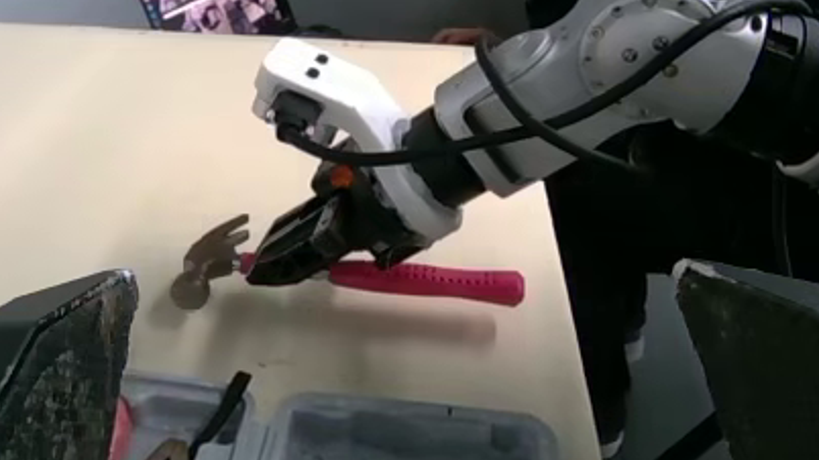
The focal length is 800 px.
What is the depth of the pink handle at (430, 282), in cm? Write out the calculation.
Real size ≈ 10.1 cm
Edges: (328, 276), (523, 289)
Size in the image = sqrt((523 - 328)^2 + (289 - 276)^2) = 195 px
Distance = focal length * real size / size in the image = 800 * 10.1 / 195 = 41.4 cm
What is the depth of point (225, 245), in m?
0.449
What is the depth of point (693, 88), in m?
0.308
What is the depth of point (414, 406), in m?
0.341
